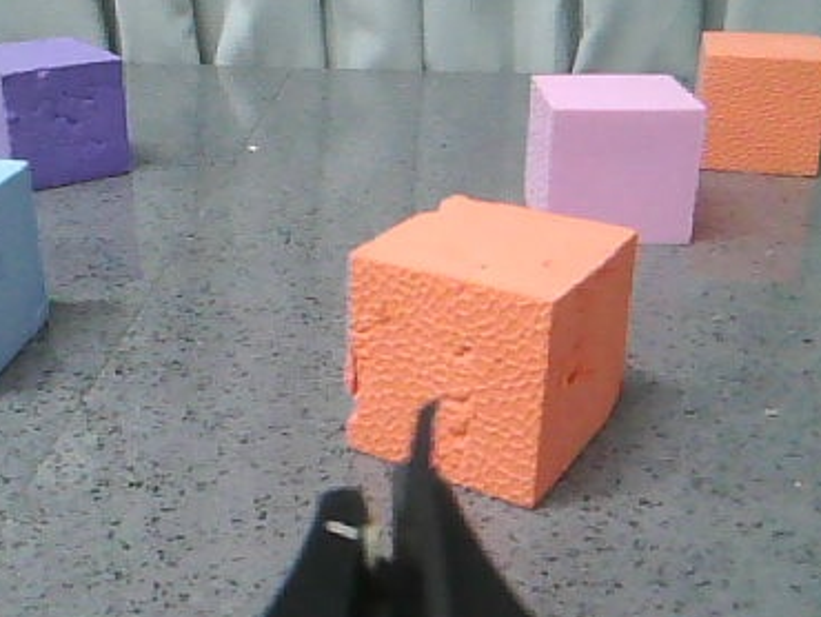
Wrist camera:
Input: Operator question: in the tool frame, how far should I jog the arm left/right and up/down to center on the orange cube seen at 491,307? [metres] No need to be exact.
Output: right by 0.03; down by 0.03
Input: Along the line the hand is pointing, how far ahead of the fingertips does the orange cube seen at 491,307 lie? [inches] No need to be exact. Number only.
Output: 6
